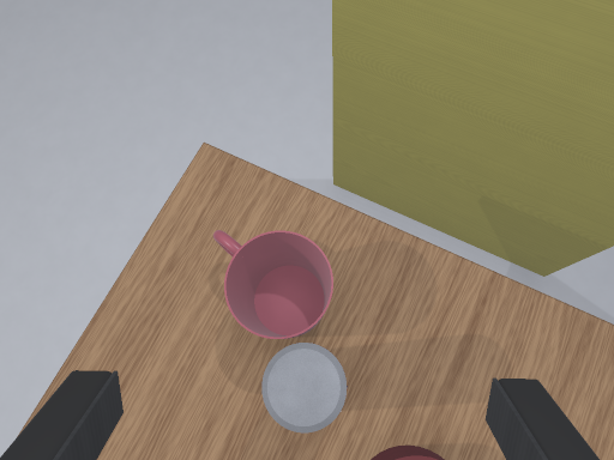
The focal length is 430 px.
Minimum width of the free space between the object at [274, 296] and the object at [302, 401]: 8 mm
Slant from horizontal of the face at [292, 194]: 0°
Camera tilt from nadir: 18°
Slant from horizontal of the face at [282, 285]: 0°
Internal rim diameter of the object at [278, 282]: 81 mm
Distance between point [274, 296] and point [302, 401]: 160 mm
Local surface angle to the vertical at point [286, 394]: 90°
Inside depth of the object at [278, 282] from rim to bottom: 85 mm
